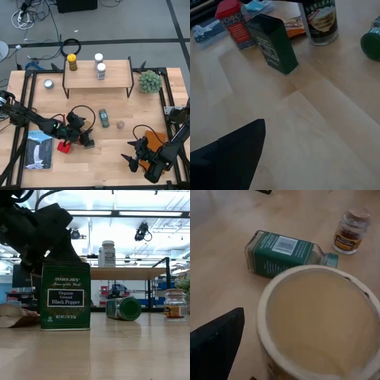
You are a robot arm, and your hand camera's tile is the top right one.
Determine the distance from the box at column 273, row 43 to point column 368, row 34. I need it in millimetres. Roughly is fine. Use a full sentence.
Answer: The real-world distance between the box at column 273, row 43 and point column 368, row 34 is approximately 132 millimeters.
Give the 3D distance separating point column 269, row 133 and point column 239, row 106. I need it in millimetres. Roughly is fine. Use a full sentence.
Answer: The distance separating point column 269, row 133 and point column 239, row 106 is roughly 76 millimeters.
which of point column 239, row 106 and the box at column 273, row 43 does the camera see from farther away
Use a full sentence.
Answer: Between point column 239, row 106 and the box at column 273, row 43, the object deeper in the scene is point column 239, row 106.
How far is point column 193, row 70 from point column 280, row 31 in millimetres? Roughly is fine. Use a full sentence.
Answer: distance from point column 193, row 70 to point column 280, row 31 is roughly 247 millimeters
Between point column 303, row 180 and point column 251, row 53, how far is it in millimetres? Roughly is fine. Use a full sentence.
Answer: As the crow flies, point column 251, row 53 to point column 303, row 180 is 267 millimeters.
